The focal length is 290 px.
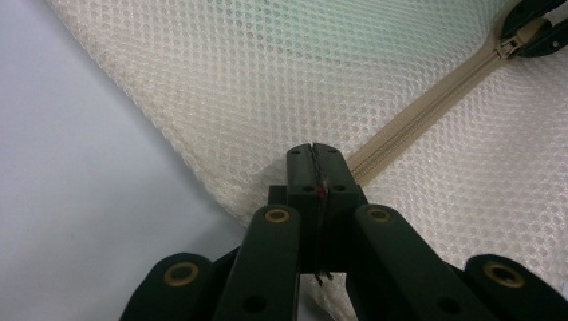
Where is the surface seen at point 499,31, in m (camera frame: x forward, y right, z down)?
(0.159, 0.119, -0.072)

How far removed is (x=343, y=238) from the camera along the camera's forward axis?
7.7 centimetres

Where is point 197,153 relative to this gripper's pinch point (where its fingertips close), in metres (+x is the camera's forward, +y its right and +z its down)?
(0.002, -0.044, -0.011)

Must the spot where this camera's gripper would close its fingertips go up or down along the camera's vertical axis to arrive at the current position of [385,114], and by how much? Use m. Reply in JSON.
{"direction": "up", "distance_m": 0.028}

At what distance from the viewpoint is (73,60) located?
0.129 meters

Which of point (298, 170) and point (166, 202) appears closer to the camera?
point (298, 170)

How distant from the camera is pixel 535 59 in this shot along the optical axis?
0.156m

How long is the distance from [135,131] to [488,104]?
165 mm

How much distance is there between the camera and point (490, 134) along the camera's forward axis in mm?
131

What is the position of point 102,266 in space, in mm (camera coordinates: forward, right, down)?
(99, -62, 36)

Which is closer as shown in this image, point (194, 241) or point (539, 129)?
point (194, 241)

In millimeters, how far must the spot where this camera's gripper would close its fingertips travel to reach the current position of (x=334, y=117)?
33

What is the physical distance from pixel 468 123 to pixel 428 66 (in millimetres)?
35

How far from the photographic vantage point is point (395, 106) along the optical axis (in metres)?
0.135

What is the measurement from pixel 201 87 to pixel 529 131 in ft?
0.506

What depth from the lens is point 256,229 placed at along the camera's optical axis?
0.066 metres

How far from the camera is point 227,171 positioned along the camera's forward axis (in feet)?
0.377

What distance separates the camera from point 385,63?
143 millimetres

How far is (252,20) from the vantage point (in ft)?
0.447

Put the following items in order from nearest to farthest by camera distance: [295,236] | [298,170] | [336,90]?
[295,236] < [298,170] < [336,90]

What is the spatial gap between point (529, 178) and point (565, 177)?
0.013 metres

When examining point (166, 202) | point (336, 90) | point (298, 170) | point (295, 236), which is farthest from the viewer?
point (336, 90)

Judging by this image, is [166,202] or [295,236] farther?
[166,202]

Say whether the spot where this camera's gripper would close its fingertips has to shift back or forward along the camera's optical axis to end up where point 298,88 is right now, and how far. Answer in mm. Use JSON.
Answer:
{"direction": "forward", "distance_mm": 20}

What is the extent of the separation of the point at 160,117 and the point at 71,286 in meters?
0.067

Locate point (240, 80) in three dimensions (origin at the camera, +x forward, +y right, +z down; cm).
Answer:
(13.2, -2.0, -3.6)

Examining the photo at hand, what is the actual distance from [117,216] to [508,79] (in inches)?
7.64
